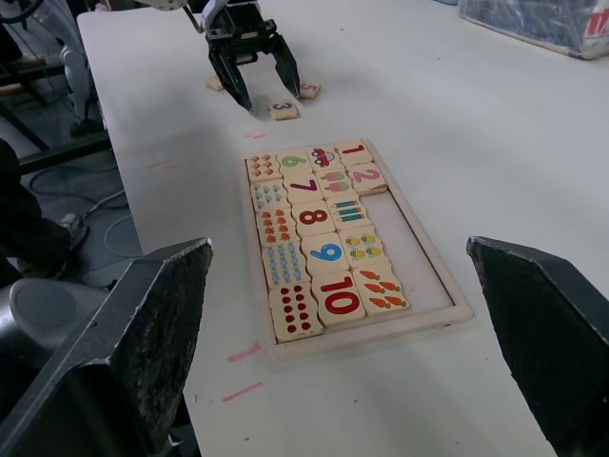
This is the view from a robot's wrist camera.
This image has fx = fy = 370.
The spot at 281,278 appears at a camera distance of 245 mm.
Of the two, the spot at 420,159 and the spot at 277,220, the farther is the spot at 420,159.
The direct distance between the spot at 568,415 and the spot at 420,159 works out to 294 mm.
Of the spot at 482,169 and the spot at 248,246, the lower depth value goes to the spot at 248,246.
From the lens, the spot at 307,336 is about 217 mm away.
Relative to the camera, the spot at 568,415 sits at a depth of 66 mm.
